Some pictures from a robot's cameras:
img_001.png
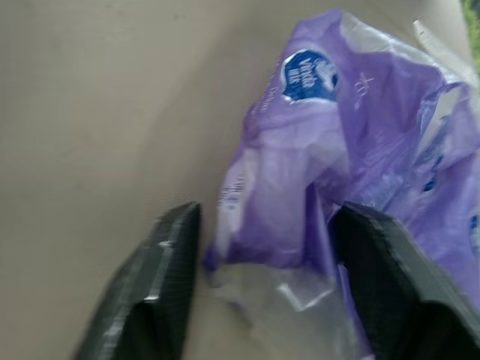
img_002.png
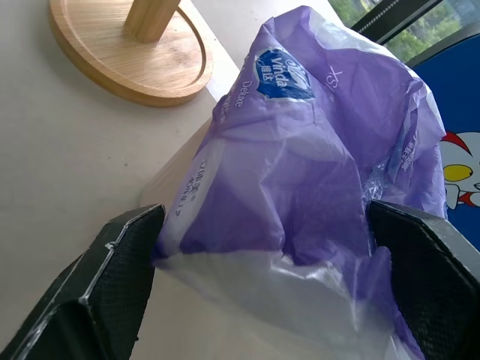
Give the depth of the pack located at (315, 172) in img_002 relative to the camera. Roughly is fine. 8 cm
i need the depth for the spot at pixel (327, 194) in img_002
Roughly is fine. 9 cm
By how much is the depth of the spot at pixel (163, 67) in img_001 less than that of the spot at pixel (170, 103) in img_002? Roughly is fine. 11 cm
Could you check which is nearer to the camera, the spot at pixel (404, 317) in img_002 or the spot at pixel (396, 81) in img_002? the spot at pixel (404, 317) in img_002
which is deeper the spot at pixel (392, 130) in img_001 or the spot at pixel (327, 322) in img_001 the spot at pixel (392, 130) in img_001
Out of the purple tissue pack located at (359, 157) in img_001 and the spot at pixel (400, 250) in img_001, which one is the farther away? the purple tissue pack located at (359, 157) in img_001
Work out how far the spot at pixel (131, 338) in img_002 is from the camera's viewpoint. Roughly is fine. 7 cm
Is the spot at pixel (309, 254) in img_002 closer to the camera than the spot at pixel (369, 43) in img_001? yes
